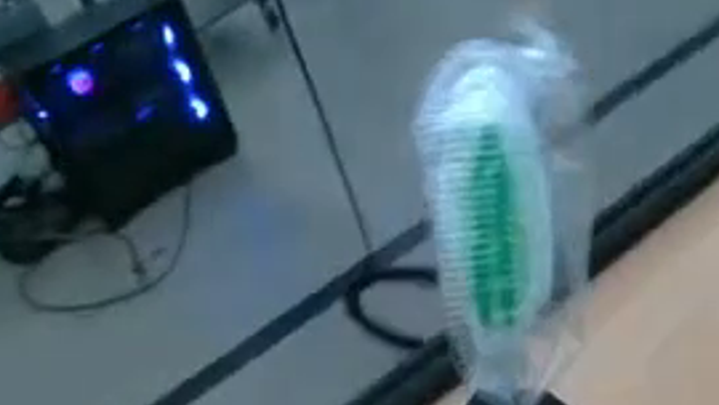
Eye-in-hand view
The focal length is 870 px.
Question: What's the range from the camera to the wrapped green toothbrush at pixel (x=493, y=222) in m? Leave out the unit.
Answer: 0.10

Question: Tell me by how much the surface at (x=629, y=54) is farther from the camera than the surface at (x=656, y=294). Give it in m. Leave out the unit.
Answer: 1.93

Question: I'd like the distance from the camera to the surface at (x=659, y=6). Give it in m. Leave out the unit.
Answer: 2.57

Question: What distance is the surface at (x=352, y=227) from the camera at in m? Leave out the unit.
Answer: 2.07

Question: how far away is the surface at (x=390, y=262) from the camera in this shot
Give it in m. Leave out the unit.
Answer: 1.91

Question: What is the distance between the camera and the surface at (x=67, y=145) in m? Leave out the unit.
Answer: 2.30

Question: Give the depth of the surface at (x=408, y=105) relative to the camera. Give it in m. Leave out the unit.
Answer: 2.48

